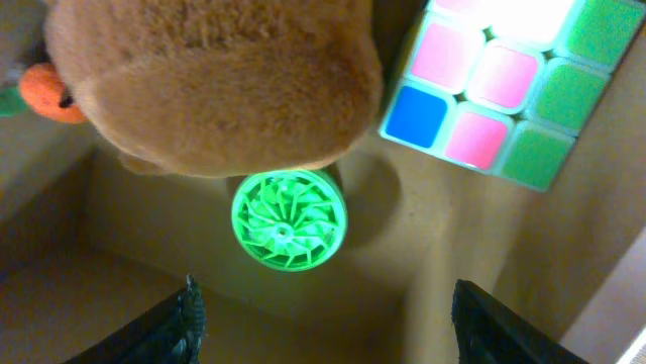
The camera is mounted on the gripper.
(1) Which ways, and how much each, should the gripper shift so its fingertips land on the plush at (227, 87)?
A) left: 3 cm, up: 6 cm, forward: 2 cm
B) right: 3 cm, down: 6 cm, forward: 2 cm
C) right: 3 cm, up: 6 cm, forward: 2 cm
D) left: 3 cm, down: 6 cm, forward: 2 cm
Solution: A
